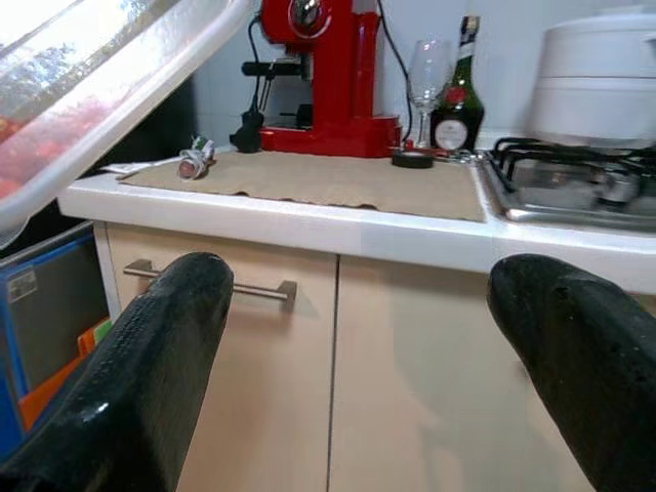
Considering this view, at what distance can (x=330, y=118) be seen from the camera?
727mm

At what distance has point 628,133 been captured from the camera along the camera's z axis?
58.3 centimetres

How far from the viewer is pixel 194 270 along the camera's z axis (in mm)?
87

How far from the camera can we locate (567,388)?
0.08 metres

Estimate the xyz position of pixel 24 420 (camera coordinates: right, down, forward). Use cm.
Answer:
(-36.2, 21.2, 49.5)

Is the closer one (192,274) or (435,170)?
(192,274)

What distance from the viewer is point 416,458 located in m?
0.48

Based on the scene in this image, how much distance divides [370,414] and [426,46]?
1.973 ft

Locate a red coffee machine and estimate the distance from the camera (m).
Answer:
[328,72], 0.703 m

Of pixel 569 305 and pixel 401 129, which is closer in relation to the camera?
pixel 569 305

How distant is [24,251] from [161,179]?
0.18 m

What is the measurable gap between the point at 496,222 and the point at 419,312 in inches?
4.48

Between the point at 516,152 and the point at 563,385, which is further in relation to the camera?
the point at 516,152

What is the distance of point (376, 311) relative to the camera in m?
0.43

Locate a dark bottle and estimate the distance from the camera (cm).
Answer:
(458, 97), 74.0 cm

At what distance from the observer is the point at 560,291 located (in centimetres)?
7.7

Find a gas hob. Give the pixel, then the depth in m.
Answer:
[574, 179], 0.506 m

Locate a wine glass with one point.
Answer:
(429, 77)

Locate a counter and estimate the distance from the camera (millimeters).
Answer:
(338, 231), 401 millimeters

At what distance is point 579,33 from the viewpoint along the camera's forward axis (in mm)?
582

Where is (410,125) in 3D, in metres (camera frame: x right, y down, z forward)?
(0.162, -0.230, 0.821)

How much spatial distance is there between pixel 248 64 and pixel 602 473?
89.4 cm
